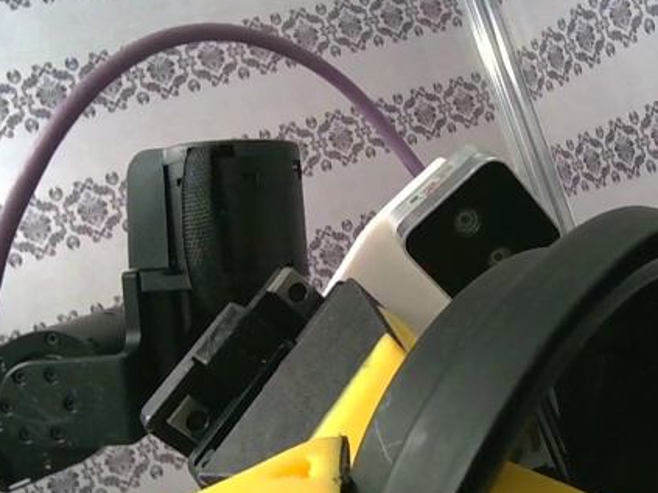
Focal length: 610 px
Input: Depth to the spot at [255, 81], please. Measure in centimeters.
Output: 75.9 centimeters
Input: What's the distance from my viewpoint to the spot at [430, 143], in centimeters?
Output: 79.9 centimeters
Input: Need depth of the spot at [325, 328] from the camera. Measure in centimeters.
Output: 15.2 centimeters
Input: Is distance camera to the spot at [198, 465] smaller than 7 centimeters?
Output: no
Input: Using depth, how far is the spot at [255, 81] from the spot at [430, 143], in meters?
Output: 0.235 meters
